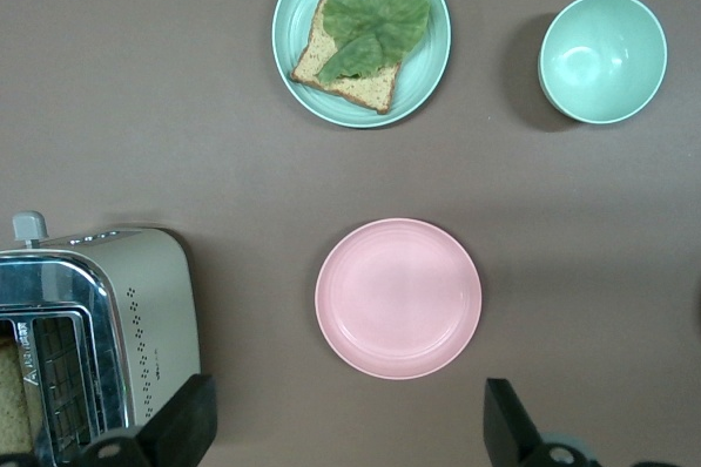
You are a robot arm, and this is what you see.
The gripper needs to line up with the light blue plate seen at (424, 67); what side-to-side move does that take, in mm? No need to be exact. Right 61 mm
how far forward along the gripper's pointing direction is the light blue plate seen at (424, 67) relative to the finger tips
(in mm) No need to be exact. Around 371 mm
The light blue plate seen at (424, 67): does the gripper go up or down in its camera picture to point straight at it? Up
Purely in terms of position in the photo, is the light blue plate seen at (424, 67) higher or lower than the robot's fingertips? Higher
